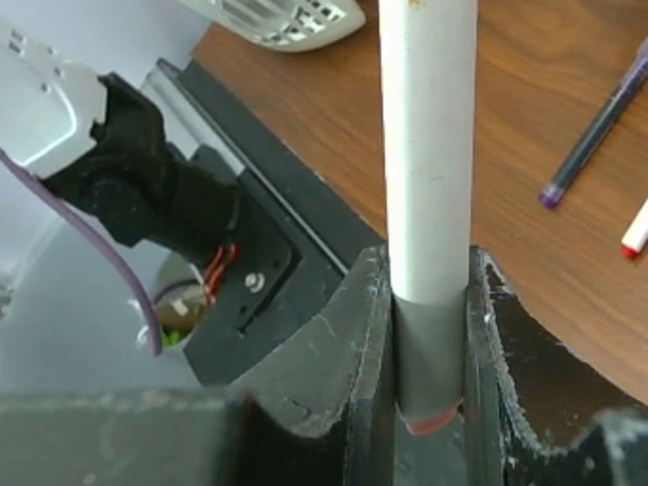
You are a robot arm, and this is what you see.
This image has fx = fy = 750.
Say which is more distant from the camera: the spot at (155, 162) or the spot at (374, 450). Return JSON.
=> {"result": "spot at (155, 162)"}
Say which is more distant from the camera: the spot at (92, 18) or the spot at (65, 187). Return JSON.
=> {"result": "spot at (92, 18)"}
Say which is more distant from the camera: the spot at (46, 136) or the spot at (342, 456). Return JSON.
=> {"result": "spot at (46, 136)"}
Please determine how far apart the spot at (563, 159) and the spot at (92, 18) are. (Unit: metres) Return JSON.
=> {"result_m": 0.547}
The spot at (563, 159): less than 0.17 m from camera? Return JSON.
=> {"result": false}
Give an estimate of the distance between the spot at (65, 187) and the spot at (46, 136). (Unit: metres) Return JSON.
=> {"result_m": 0.041}
